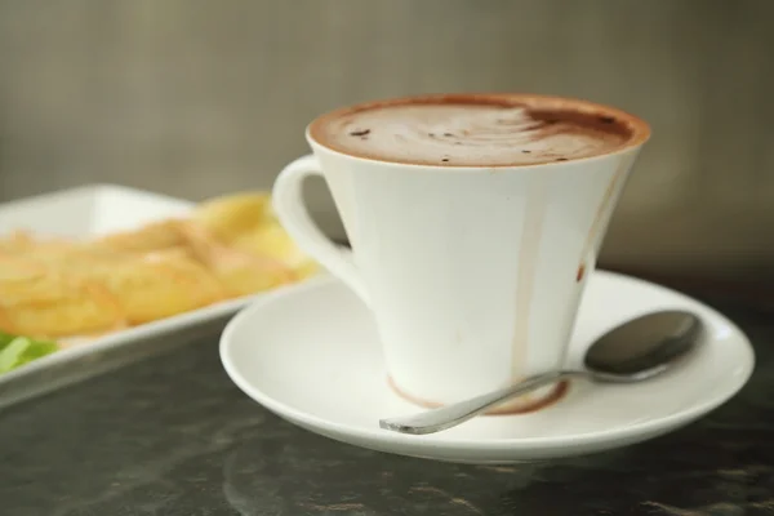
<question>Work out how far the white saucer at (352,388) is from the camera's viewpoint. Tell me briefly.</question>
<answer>Maybe 41.6 centimeters.</answer>
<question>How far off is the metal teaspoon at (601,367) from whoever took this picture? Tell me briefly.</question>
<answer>It's about 41.8 centimeters away.</answer>
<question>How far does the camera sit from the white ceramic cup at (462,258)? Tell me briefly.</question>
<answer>About 38.5 centimeters from the camera.</answer>
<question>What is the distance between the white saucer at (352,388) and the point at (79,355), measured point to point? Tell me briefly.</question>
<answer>That's roughly 8.3 centimeters.</answer>
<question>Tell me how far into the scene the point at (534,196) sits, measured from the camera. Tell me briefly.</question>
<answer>It's 37.4 centimeters away.</answer>
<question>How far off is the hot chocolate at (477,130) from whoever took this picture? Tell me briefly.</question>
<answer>Looks like 41.5 centimeters.</answer>
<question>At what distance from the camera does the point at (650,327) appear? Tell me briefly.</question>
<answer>Its depth is about 43.0 centimeters.</answer>
